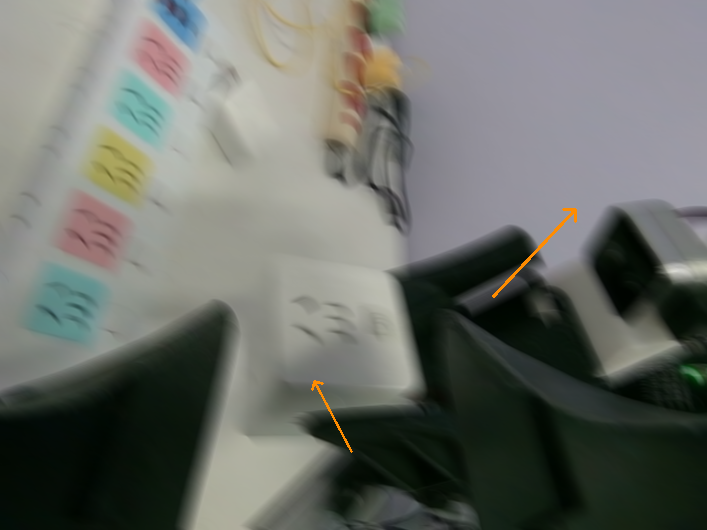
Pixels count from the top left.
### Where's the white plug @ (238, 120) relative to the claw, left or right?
left

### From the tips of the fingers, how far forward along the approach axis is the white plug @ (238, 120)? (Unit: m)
approx. 0.226 metres

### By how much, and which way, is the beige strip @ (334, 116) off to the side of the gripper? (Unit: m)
0.021 metres left

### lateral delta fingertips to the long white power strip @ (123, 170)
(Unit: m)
0.130 metres left

